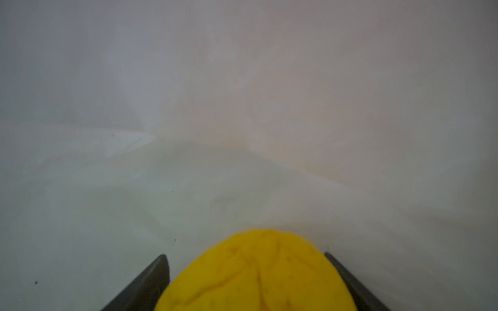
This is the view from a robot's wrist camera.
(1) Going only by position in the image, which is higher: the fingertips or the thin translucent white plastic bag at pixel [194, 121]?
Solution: In the image, the thin translucent white plastic bag at pixel [194, 121] appears higher than the fingertips.
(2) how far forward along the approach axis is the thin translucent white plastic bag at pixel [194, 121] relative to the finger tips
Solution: About 13.6 cm, forward only.
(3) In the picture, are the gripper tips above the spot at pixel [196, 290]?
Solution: Yes.
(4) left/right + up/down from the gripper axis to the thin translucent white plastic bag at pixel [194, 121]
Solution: Shift 5.4 cm to the left and 3.9 cm up.
